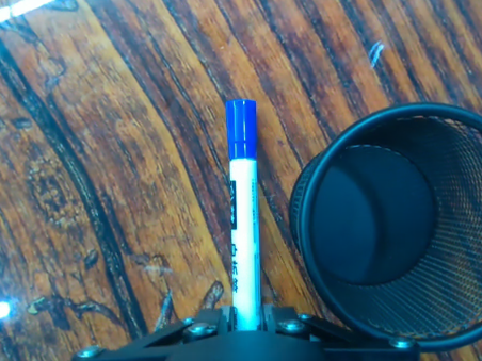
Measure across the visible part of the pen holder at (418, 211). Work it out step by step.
Real span ≈ 8.9 cm
Opposite edges: (368, 117), (479, 338)
Span in pixels = √((479 - 368)² + (338 - 117)²) = 247 px
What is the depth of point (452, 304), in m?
0.205
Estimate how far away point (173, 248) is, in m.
0.270
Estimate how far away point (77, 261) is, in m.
0.268
